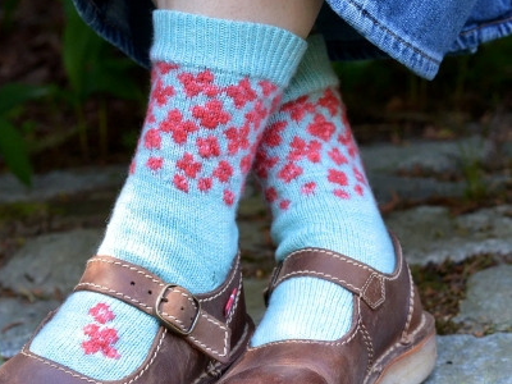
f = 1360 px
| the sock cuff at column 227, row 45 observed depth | 84.9 cm |
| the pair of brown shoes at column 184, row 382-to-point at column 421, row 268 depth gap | 26.6 cm |
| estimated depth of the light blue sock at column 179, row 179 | 87.4 cm |
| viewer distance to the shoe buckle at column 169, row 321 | 86.9 cm |
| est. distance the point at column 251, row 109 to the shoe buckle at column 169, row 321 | 14.6 cm |
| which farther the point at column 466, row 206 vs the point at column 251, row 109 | the point at column 466, row 206 |
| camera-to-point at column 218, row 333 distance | 90.0 cm |
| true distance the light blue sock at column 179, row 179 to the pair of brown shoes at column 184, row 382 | 13.1 cm |
